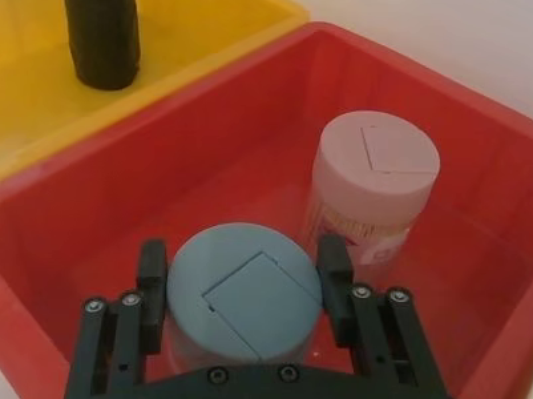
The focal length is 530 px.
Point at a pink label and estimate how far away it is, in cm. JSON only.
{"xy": [379, 252], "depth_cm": 21.5}
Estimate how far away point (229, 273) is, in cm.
16.0
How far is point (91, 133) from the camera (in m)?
0.231
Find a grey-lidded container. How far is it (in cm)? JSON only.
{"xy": [243, 290], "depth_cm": 15.7}
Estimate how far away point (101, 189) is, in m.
0.240
